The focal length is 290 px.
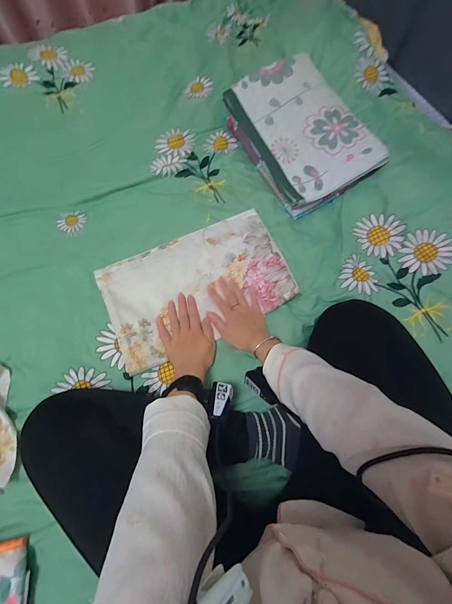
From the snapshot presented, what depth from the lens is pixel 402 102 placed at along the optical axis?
0.74 metres

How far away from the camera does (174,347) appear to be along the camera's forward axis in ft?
1.85

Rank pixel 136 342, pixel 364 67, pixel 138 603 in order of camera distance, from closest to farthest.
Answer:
pixel 138 603 → pixel 136 342 → pixel 364 67

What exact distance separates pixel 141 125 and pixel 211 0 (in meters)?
0.51

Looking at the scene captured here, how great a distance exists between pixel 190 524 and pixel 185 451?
80 millimetres

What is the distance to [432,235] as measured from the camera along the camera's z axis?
59.1cm

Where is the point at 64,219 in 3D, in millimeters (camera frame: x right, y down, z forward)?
(-363, -184, 662)

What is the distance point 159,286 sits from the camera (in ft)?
1.98

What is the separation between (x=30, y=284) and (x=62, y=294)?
68 mm

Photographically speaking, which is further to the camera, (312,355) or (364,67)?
(364,67)

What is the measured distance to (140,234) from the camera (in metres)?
0.66

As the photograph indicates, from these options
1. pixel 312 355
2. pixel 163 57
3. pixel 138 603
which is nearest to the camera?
pixel 138 603

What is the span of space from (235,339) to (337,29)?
2.771 feet

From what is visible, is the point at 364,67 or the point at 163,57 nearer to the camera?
the point at 364,67

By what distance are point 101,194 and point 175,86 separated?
40.4 cm

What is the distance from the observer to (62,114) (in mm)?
770

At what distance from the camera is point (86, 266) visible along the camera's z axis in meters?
0.62

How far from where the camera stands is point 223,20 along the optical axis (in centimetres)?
91.7

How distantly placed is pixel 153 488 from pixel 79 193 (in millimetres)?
655

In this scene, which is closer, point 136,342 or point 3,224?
point 136,342

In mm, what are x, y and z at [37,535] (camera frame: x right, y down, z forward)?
(-287, 355, 450)

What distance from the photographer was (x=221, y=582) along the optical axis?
204mm

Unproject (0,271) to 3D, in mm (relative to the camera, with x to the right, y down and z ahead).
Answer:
(-463, -62, 605)
